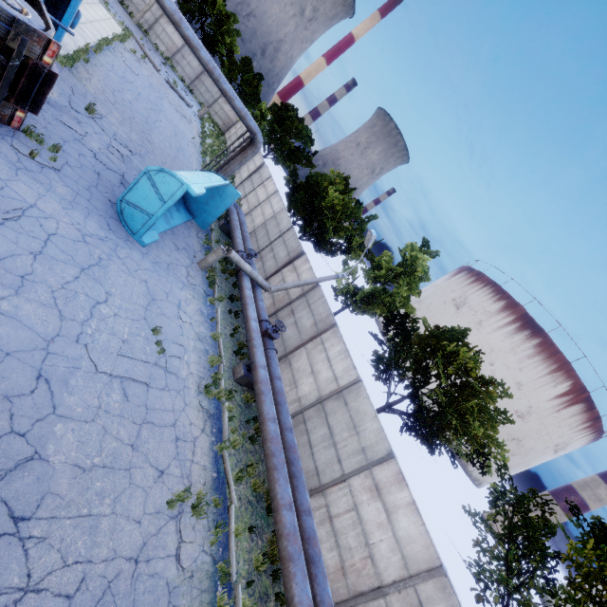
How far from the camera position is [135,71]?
71.5ft

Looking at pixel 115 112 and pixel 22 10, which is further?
pixel 115 112

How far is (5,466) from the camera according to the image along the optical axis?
4.64m

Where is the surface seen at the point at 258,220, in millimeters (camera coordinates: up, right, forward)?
(6293, -3416, 23016)

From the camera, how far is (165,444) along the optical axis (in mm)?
7301

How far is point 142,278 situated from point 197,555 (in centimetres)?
772

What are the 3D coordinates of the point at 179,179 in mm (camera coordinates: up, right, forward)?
(4062, -4062, 9961)

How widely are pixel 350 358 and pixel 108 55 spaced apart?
23558 mm

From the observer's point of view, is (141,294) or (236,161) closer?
(141,294)

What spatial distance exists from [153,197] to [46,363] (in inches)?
250

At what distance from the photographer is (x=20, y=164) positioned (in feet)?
26.9

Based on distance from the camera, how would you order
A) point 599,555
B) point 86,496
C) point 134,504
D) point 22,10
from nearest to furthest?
point 86,496 → point 134,504 → point 22,10 → point 599,555

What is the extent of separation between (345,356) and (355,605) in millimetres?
7539

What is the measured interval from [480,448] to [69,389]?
50.2 ft

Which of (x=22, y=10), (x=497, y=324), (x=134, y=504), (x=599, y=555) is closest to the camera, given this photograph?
(x=134, y=504)

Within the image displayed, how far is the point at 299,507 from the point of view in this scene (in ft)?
28.0

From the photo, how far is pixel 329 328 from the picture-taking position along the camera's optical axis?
13930 millimetres

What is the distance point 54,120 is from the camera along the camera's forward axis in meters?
10.5

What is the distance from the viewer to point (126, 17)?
29234mm

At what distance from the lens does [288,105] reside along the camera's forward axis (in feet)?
109

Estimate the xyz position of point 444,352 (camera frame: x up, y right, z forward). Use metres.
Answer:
(-2.36, 6.80, 14.65)

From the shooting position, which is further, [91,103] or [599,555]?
[91,103]

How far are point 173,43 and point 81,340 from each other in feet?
134
